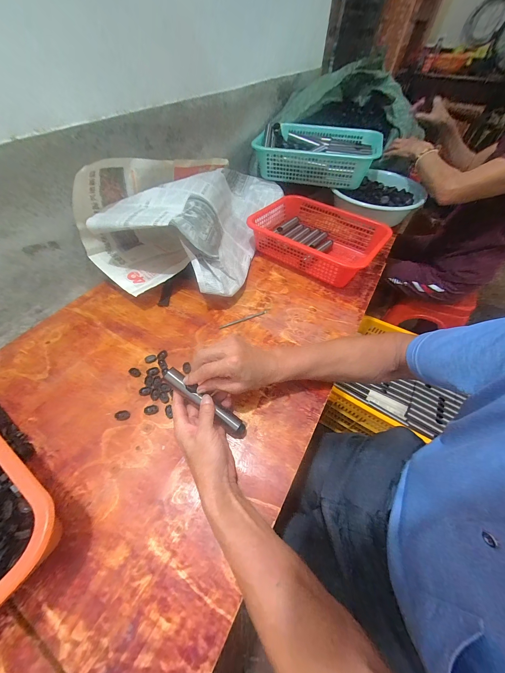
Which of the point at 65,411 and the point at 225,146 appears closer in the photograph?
the point at 65,411

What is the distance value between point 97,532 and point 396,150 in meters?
1.101

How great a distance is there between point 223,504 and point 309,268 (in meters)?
0.545

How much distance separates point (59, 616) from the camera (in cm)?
26.3

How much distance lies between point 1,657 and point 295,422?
409mm

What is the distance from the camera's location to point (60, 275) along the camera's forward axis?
51.2cm

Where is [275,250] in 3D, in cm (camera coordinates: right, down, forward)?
(6.4, -23.9, 66.6)

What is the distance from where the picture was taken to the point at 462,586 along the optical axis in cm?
20.3

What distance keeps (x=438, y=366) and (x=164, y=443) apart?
0.411 metres

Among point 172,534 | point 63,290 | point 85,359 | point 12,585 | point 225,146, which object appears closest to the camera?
point 12,585

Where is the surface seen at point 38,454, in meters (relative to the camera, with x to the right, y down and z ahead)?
(-0.323, 0.178, 0.360)

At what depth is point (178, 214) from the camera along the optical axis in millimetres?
502

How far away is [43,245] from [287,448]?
1.930 ft

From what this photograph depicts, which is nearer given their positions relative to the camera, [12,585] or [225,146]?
[12,585]

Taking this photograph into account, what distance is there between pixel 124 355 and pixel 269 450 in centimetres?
33.1

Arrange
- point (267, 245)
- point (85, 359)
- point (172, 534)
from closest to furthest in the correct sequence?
point (172, 534), point (85, 359), point (267, 245)

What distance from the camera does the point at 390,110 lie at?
0.762 meters

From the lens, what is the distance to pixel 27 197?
0.414m

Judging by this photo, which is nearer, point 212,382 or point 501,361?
point 501,361

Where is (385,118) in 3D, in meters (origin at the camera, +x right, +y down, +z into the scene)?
(0.431, -0.707, 0.770)

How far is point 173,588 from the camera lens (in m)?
0.277

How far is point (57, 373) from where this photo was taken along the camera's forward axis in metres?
0.448

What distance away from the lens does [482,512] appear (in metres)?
0.205
